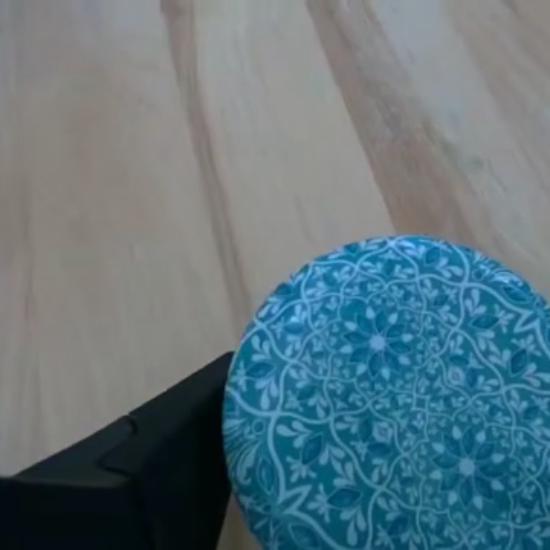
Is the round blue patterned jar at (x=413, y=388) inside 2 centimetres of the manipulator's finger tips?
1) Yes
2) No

2)

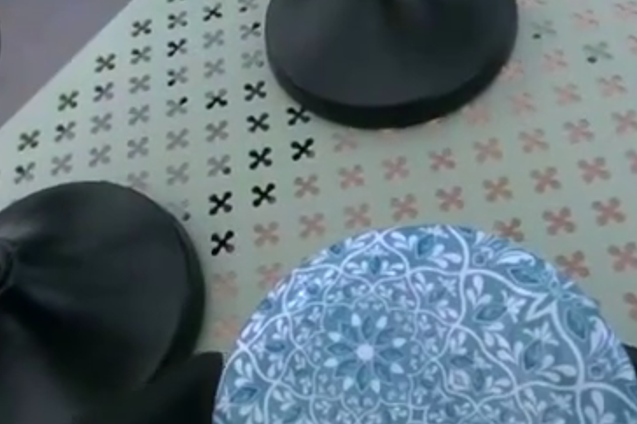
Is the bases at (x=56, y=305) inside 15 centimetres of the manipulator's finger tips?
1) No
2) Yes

2)

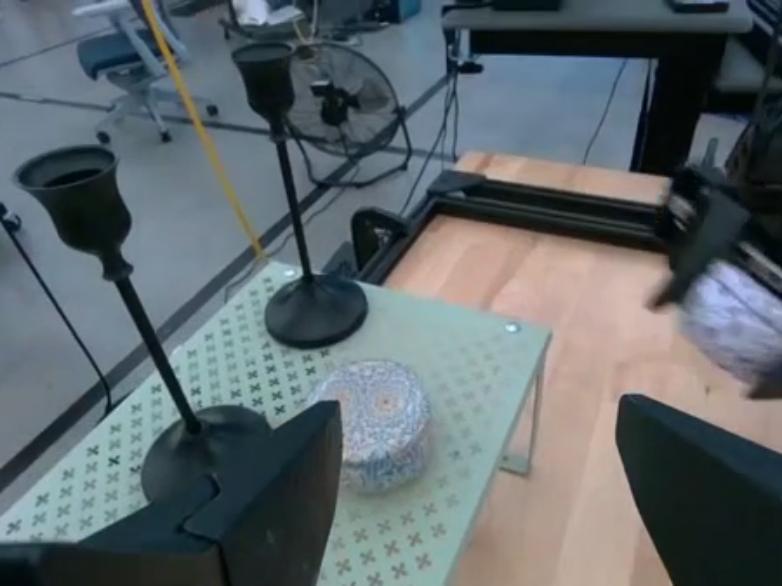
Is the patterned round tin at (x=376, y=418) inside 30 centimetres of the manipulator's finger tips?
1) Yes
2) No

1)

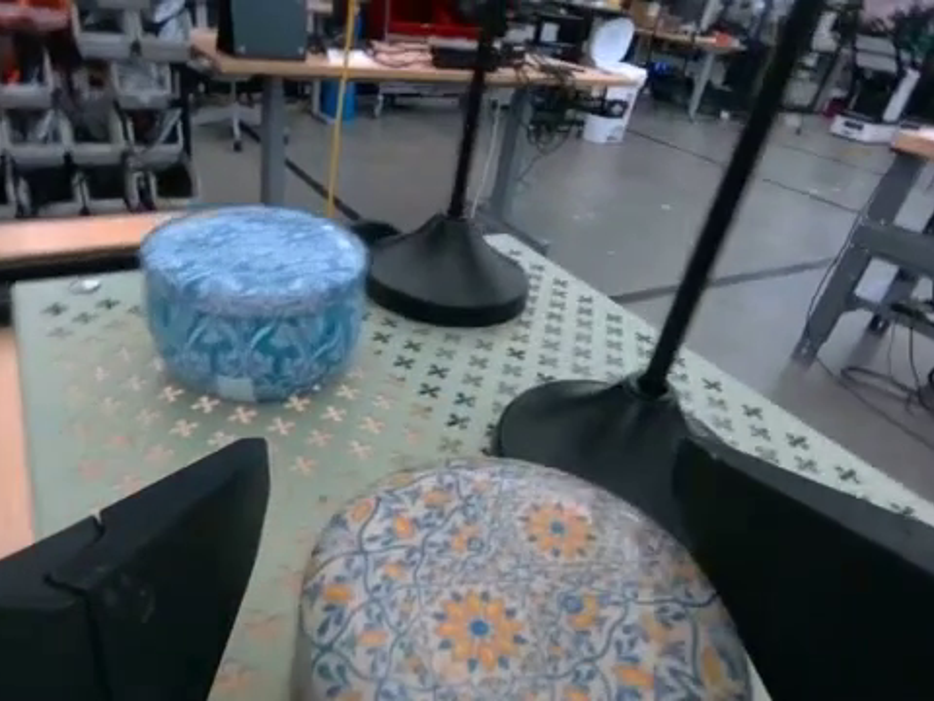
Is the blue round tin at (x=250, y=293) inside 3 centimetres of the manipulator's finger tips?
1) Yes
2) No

2)

